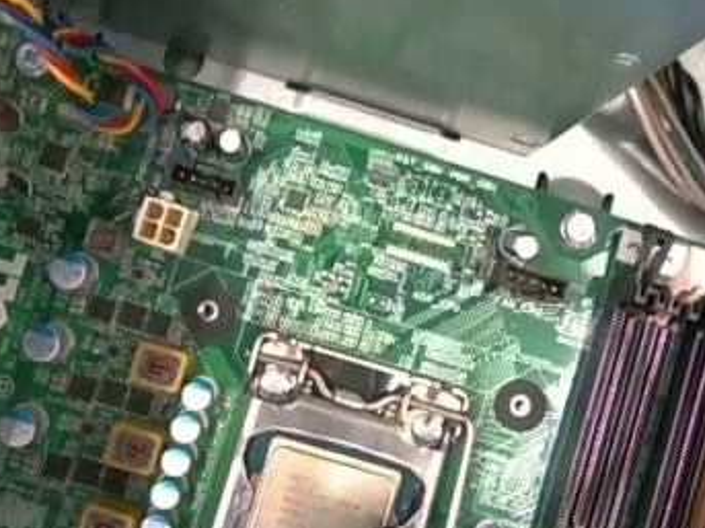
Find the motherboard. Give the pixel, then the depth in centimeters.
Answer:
(362, 249), 19.2 centimeters

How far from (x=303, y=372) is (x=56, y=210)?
2.69 inches

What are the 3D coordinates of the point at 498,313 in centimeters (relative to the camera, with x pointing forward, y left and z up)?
(19.3, -3.5, -1.2)

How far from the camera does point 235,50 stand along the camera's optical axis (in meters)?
0.187

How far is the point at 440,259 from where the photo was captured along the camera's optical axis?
0.631 feet

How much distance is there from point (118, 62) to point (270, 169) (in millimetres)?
44

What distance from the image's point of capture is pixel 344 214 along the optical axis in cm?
19.2

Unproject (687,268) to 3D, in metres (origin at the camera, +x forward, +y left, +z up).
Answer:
(0.177, -0.073, -0.001)

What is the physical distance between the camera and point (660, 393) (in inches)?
7.50

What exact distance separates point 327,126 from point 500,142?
1.66 inches

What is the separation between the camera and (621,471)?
18.5 centimetres

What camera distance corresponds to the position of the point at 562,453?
0.191 metres

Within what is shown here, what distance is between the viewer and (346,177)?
0.192m

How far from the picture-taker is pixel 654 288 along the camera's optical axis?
0.596ft

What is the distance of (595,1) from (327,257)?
96mm
